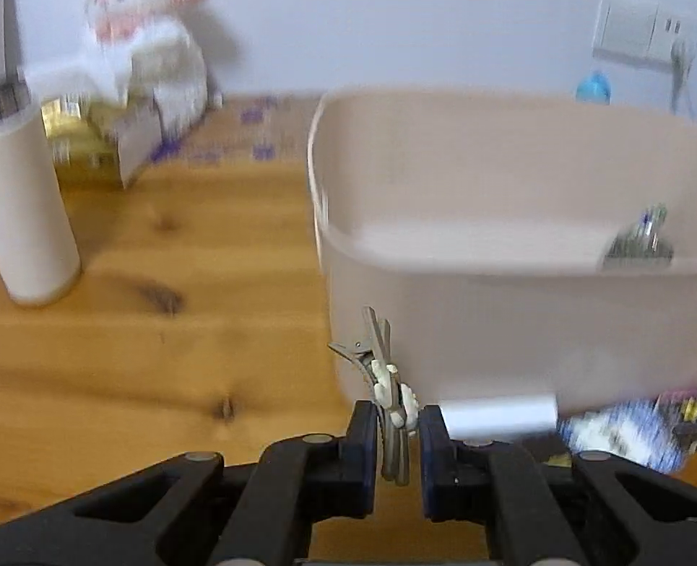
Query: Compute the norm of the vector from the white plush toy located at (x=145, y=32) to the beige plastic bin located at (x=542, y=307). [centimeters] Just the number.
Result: 49.1
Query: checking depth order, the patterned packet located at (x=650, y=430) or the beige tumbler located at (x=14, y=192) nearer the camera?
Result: patterned packet
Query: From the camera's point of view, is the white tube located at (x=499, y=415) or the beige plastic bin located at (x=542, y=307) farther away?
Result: white tube
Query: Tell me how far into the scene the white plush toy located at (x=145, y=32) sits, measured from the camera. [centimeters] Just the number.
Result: 49.2
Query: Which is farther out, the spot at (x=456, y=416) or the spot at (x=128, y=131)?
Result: spot at (x=128, y=131)
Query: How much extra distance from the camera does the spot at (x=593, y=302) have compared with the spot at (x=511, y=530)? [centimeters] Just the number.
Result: 13.5
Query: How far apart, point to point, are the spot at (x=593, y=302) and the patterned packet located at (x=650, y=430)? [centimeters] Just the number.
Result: 9.9
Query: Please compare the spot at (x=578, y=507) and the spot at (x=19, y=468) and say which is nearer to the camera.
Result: spot at (x=578, y=507)
